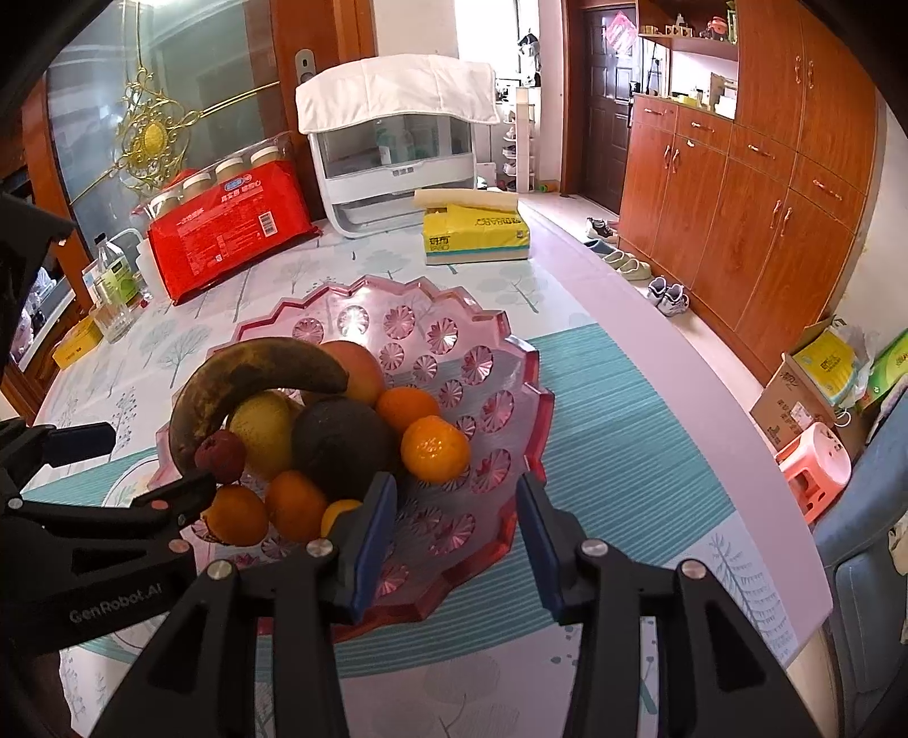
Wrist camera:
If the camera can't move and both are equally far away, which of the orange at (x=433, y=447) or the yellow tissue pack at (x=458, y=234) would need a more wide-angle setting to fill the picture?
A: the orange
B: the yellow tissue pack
B
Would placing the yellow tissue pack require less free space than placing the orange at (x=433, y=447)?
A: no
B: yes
A
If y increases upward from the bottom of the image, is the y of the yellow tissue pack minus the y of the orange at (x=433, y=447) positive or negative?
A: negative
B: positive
B
